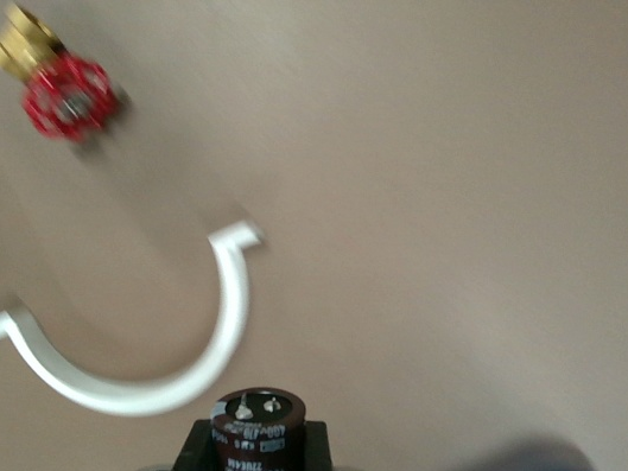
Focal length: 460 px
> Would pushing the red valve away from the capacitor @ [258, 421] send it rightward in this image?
No
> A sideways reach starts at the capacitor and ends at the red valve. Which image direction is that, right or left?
Left
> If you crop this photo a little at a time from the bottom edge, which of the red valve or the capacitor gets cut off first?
The capacitor
